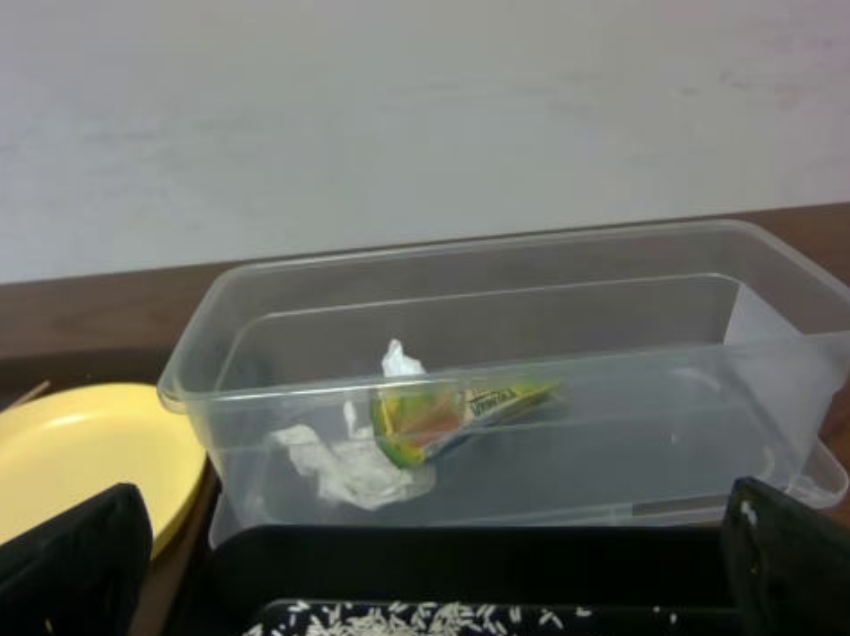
Operator: Vertical offset of the black tray @ (638, 575) w.r.t. gripper axis, tool frame. In mm, please. Tell me briefly.
Robot: About 132 mm down.
Operator: In this image, is the yellow plate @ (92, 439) less than 200 mm from the tips of the fingers? Answer yes or no.
Robot: no
Operator: Give the horizontal offset in the image from the fingertips to the black tray @ (638, 575). In mm, please. Tell me briefly.
Robot: 92 mm to the right, roughly.
Operator: How far off is the black tray @ (638, 575) from whoever took this picture? In mm, please. Tell me briefly.
Robot: 249 mm from the camera.
